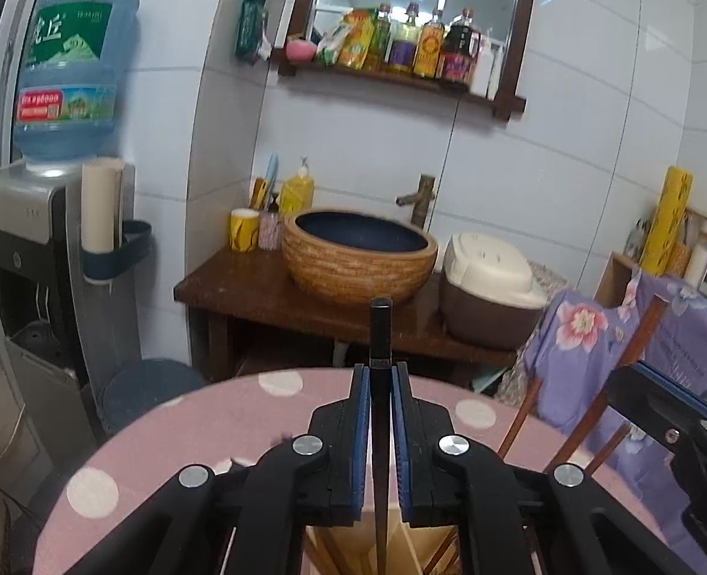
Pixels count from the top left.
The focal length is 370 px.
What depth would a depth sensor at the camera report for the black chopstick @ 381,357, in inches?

5 in

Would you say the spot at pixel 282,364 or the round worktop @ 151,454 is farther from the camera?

the spot at pixel 282,364

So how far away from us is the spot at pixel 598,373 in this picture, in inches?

27 in

